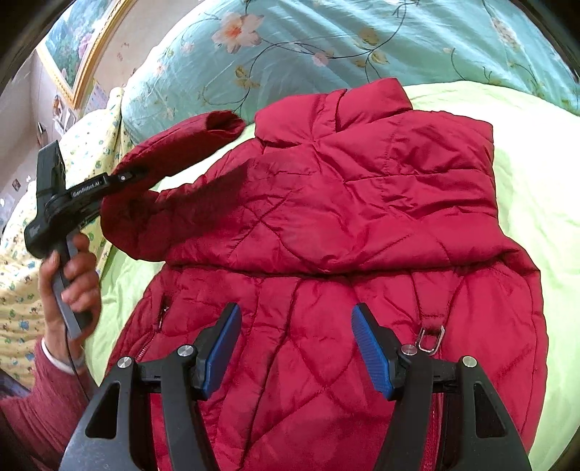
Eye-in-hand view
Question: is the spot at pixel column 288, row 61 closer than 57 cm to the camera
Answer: yes

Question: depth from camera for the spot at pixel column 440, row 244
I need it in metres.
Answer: 0.137 m from the camera.

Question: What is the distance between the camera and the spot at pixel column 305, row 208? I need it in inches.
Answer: Roughly 8.3 in.

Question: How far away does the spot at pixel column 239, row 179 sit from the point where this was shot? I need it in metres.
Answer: The camera is 0.252 m from the spot at pixel column 239, row 179.

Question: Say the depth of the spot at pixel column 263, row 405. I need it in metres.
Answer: 0.144 m.

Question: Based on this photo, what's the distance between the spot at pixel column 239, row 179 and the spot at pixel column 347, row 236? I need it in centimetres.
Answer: They're about 14.6 cm apart.

